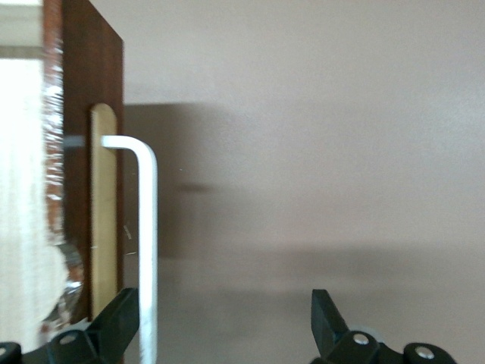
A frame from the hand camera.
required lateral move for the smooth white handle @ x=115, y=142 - left
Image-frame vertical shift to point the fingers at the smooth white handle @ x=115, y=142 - up
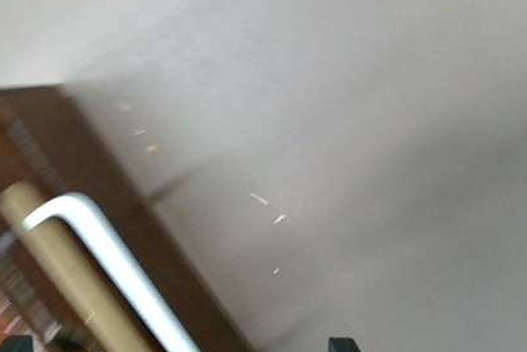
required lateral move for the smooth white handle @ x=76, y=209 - left
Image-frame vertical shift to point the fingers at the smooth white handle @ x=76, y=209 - up
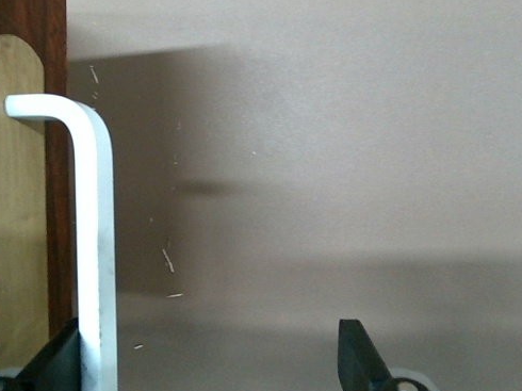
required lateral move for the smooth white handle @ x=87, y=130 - left
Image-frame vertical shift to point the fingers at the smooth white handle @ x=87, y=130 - up
